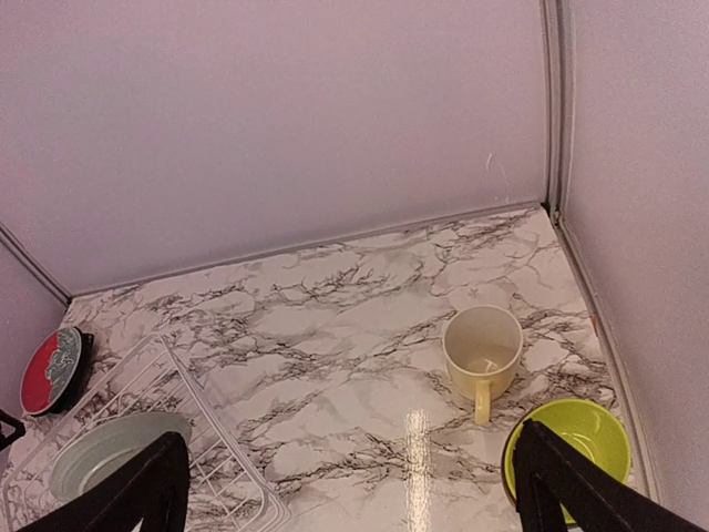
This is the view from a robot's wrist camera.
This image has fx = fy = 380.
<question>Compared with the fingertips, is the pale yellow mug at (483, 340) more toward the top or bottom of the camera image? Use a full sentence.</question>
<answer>The pale yellow mug at (483, 340) is closer to the top edge than the fingertips.</answer>
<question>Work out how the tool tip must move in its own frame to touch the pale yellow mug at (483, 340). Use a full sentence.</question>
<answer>The fingertips will meet the pale yellow mug at (483, 340) after a gripper-frame move of 15.2 centimetres right, 16.2 centimetres down and 25.6 centimetres forward.</answer>
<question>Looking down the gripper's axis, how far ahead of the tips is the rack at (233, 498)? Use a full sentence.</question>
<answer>For the fingertips to be even with the rack at (233, 498), the arm must advance 17.2 centimetres.</answer>
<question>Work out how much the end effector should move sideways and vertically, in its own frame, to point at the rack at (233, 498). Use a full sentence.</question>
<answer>The in-plane displacement from the gripper axis to the rack at (233, 498) amounts to 14.0 centimetres left and 35.1 centimetres down.</answer>
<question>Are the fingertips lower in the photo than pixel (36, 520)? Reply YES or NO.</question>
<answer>NO.</answer>
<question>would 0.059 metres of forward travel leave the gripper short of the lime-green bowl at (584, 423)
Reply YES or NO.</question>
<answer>YES.</answer>
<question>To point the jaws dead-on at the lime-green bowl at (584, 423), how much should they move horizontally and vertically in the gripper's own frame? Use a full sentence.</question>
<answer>In gripper coordinates, pointing the fingers straight at the lime-green bowl at (584, 423) calls for a shift of 22.0 centimetres right and 16.9 centimetres down.</answer>
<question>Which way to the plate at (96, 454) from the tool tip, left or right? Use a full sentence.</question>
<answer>With respect to the fingers, the plate at (96, 454) is located on the left.</answer>
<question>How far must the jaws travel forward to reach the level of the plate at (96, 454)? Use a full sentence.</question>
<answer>In the gripper's forward direction, the gap from the tips to the plate at (96, 454) measures 11.8 centimetres.</answer>
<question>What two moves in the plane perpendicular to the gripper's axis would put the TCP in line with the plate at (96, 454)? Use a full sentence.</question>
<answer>Aligning the claw with the plate at (96, 454) in the tool frame takes 24.6 centimetres left and 21.0 centimetres down.</answer>
